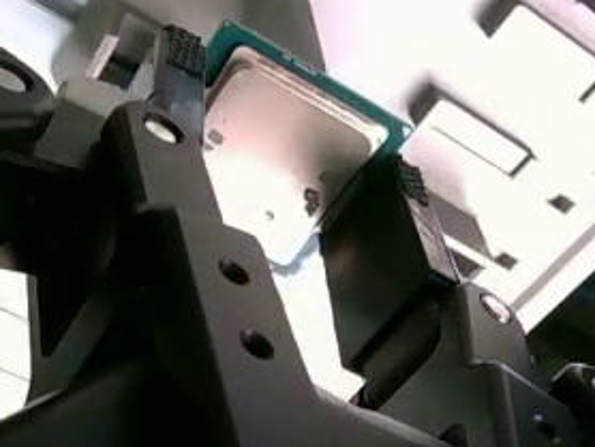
| the surface at (101, 131) depth (from camera) | 116 millimetres |
| sensor-to-surface at (155, 204) distance | 97 millimetres |
| point-to-point distance the surface at (16, 375)–the surface at (101, 131) | 381 millimetres |
| nearest pick (the surface at (13, 31), the surface at (16, 375)) | The surface at (13, 31) |
| the surface at (343, 129) depth from viewpoint | 152 millimetres |
| point-to-point distance the surface at (343, 129)–the surface at (343, 35) | 222 millimetres |
